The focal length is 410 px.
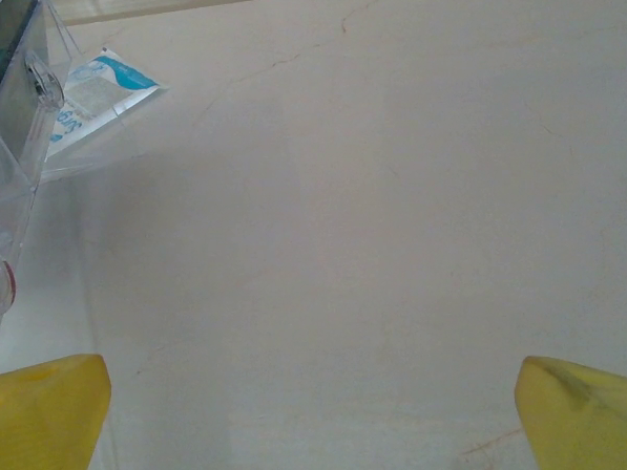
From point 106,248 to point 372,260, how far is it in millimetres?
137

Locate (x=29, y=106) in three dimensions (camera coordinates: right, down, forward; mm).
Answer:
(-124, -56, 175)

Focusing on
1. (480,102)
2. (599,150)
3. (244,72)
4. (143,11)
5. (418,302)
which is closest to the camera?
(418,302)

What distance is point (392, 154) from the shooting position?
0.228m

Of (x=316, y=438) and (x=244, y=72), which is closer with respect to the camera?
(x=316, y=438)

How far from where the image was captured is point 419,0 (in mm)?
334

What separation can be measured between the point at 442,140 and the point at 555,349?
124 mm

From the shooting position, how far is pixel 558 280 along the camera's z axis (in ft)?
0.558

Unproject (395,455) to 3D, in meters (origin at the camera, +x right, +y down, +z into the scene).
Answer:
(0.027, 0.074, 0.139)

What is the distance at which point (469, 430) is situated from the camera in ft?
0.462

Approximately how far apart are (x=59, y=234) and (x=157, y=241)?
0.061 meters

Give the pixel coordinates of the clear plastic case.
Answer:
(4, 134)

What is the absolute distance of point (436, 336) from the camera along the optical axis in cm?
16.3

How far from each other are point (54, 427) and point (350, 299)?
0.120 m

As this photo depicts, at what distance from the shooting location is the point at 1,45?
15.6 cm

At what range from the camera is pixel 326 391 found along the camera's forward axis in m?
0.155

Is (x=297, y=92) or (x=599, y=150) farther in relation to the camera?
(x=297, y=92)

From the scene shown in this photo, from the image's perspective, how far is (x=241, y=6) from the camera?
37.2 centimetres
